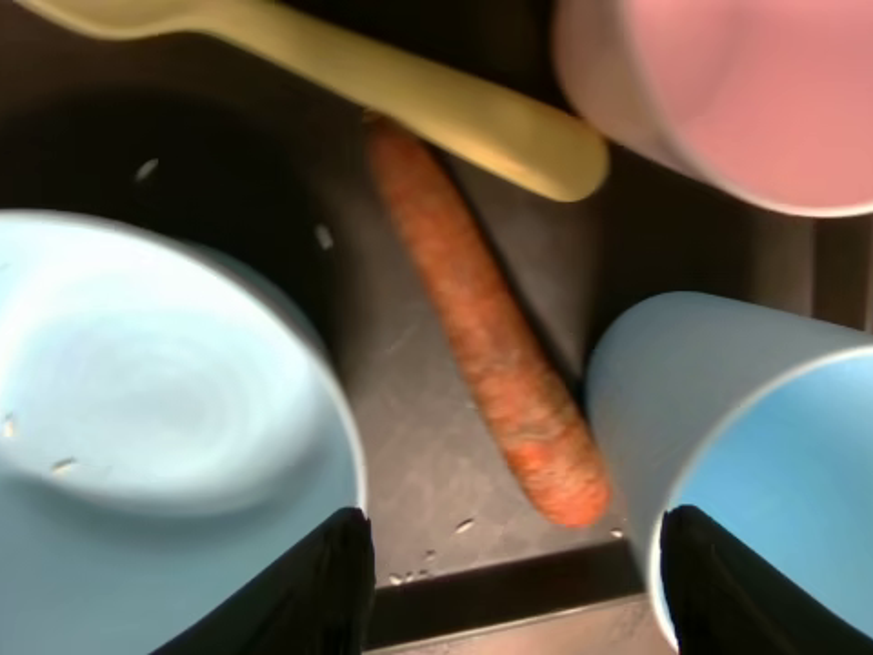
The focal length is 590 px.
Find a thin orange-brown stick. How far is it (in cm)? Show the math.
Position in the image: (526, 403)
Edge pixels: (370, 122), (590, 522)
Span in the image = √((590 − 370)² + (522 − 122)²) = 457 px
Real span ≈ 12.6 cm
Depth = focal length × real span / span in the image = 590 × 12.6 / 457 = 16.3 cm
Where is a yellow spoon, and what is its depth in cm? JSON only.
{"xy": [513, 135], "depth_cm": 15.3}
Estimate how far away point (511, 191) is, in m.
0.165
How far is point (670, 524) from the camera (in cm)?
8.8
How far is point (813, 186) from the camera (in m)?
0.095
